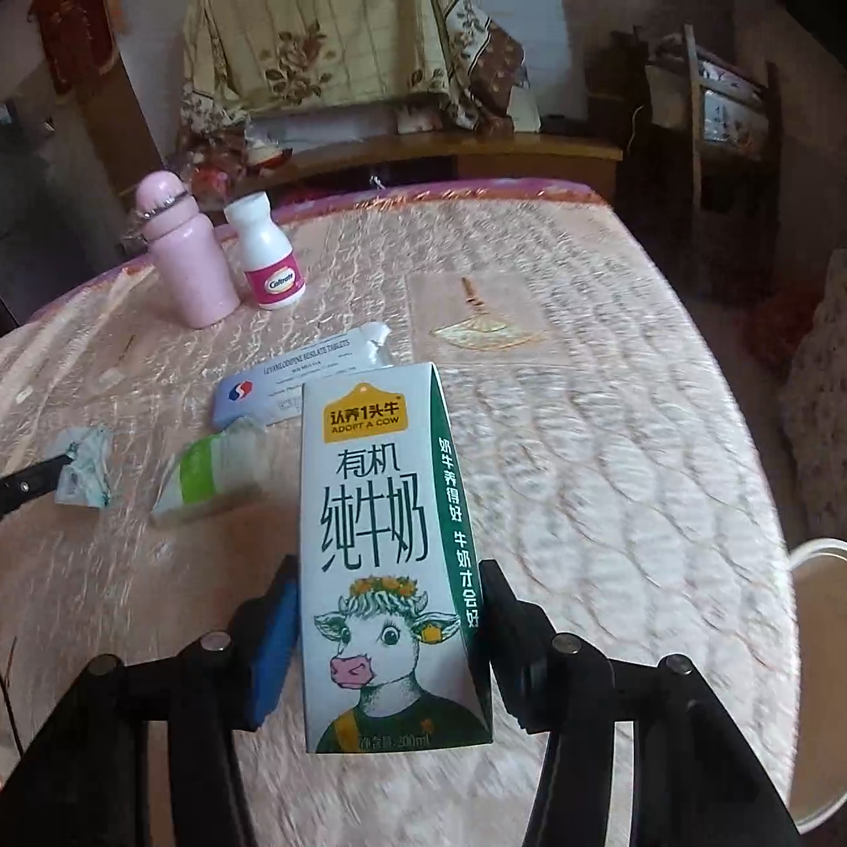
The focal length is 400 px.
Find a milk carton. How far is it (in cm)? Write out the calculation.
Pixel: (389, 554)
Opposite edges: (298, 564), (475, 554)
Apparent size = √((475 - 298)² + (564 - 554)²) = 177 px
Physical size ≈ 4.7 cm
Distance = focal length · physical size / apparent size = 400 · 4.7 / 177 = 10.6 cm
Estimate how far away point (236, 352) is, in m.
0.313
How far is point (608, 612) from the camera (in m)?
0.145
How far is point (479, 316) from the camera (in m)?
0.280
